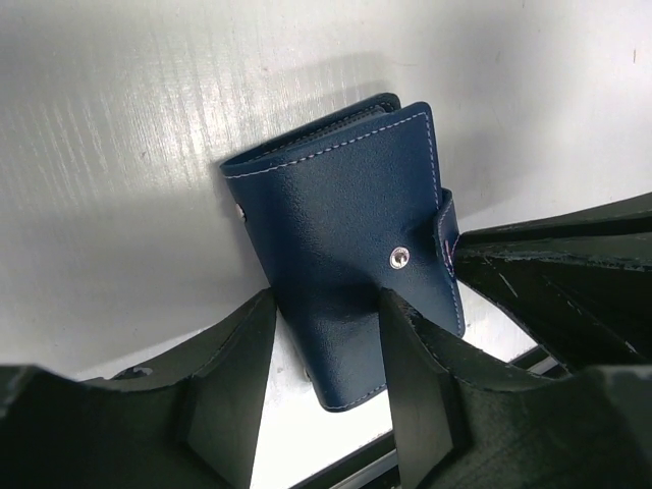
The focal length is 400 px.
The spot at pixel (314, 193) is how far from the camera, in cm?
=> 12.5
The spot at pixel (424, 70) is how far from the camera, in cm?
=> 14.3
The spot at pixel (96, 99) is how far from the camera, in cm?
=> 10.5
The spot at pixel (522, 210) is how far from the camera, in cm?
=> 18.8
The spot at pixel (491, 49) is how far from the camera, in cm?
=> 15.2
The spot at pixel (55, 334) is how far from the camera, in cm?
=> 11.8
